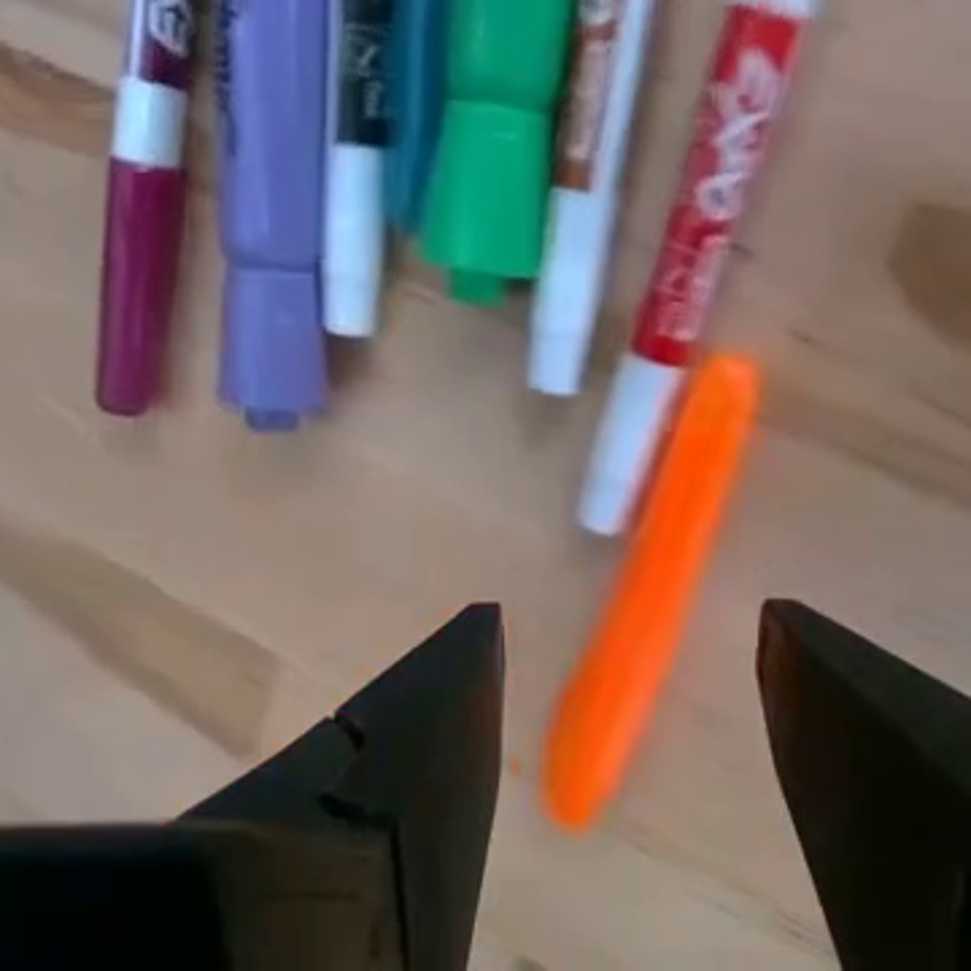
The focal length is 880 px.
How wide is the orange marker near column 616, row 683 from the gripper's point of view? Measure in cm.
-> 1.3 cm
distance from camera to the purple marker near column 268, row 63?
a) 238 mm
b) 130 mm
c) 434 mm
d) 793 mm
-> b)
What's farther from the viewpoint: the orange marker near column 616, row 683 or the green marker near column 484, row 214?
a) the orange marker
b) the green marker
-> a)
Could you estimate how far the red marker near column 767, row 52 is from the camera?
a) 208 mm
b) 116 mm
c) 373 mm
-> b)
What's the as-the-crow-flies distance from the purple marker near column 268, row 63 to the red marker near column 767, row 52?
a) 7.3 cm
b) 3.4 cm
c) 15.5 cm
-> a)
